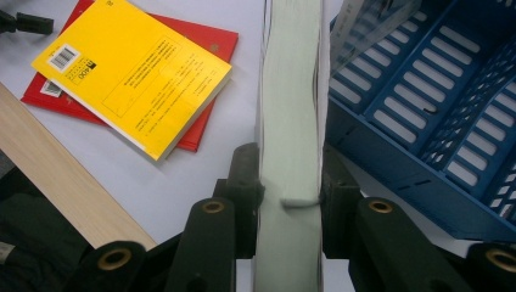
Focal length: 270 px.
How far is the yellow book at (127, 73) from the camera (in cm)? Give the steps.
Physical span ~ 13.9 cm
Edge pixels: (97, 113), (164, 26)
Span in the image = sqrt((164 - 97)**2 + (113 - 26)**2) = 110 px
Depth = focal length * physical span / span in the image = 270 * 13.9 / 110 = 34.1 cm
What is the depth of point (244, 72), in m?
0.356
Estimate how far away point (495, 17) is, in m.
0.329
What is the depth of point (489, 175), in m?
0.307
